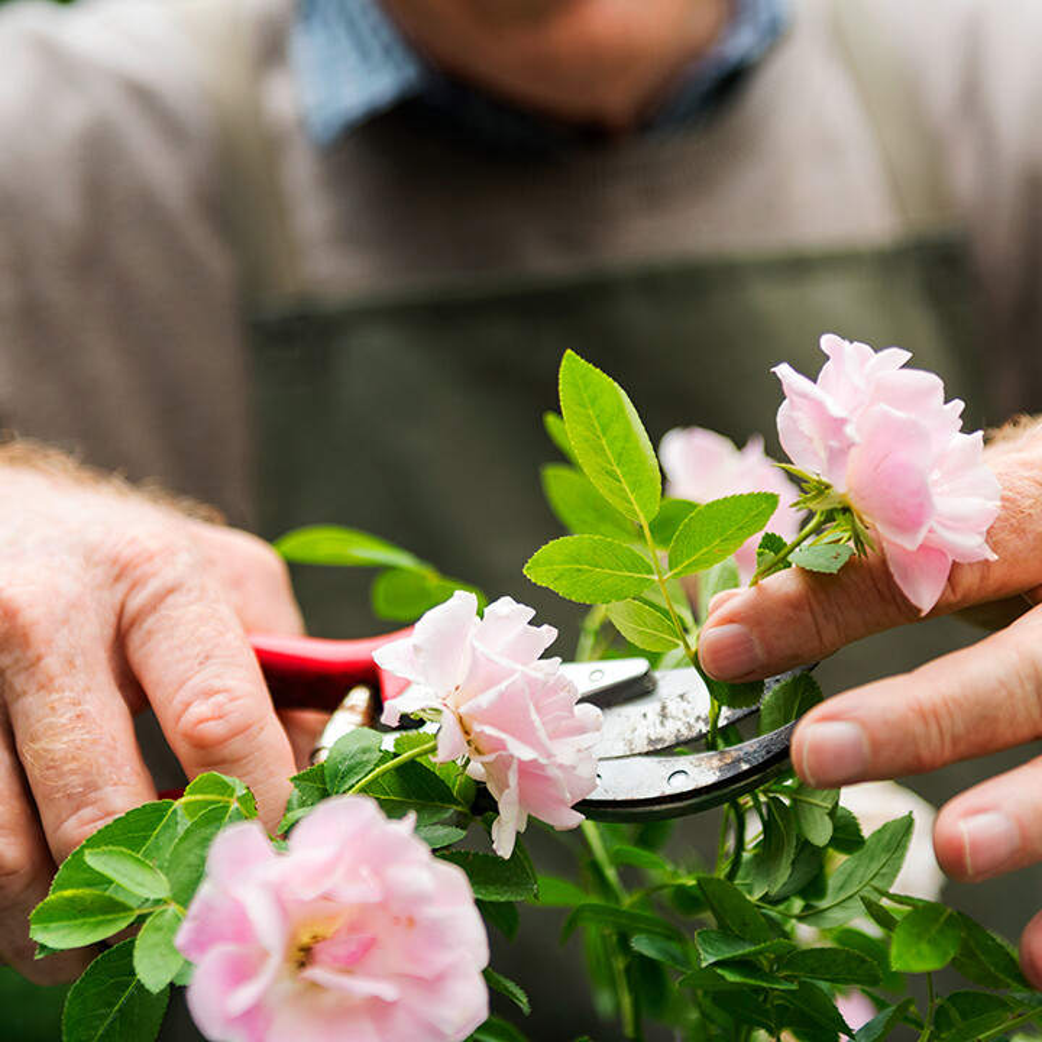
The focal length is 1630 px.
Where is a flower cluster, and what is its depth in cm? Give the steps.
Location: (893, 459)
Endpoints: (821, 340), (966, 560)
Size in pixels = sqrt((966 - 821)^2 + (560 - 340)^2) = 263 px
Physical size ≈ 5.7 cm
Distance from the camera = focal length * physical size / size in pixels = 1630 * 5.7 / 263 = 35.3 cm
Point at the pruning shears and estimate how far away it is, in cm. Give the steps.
Location: (607, 682)
Endpoints: (259, 660), (785, 764)
Size in pixels = sqrt((785 - 259)^2 + (764 - 660)^2) = 536 px
Physical size ≈ 13.7 cm
Distance from the camera = focal length * physical size / size in pixels = 1630 * 13.7 / 536 = 41.7 cm
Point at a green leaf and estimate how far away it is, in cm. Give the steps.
Location: (610, 439)
Endpoints: (566, 352), (650, 520)
Size in pixels = sqrt((650 - 566)^2 + (520 - 352)^2) = 188 px
Physical size ≈ 4.3 cm
Distance from the camera = focal length * physical size / size in pixels = 1630 * 4.3 / 188 = 37.3 cm
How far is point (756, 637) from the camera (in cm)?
37.2
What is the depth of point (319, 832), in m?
0.30
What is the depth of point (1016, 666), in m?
0.38
